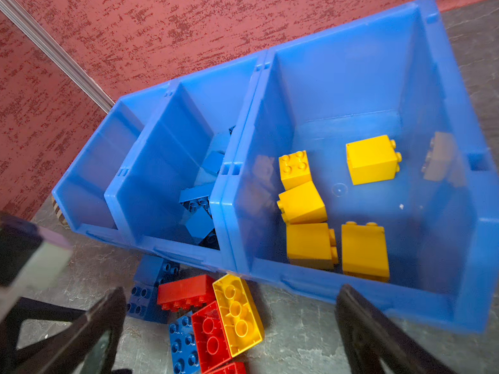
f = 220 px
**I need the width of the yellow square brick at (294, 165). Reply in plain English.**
For the yellow square brick at (294, 165), the width is 3.2 cm.

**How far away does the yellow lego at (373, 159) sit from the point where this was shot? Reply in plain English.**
In camera coordinates, the yellow lego at (373, 159) has a depth of 21.7 cm.

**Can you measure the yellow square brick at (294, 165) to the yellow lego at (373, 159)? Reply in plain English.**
The distance separating the yellow square brick at (294, 165) and the yellow lego at (373, 159) is roughly 7.7 cm.

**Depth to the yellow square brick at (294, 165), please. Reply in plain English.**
The yellow square brick at (294, 165) lies at roughly 24.4 cm from the camera.

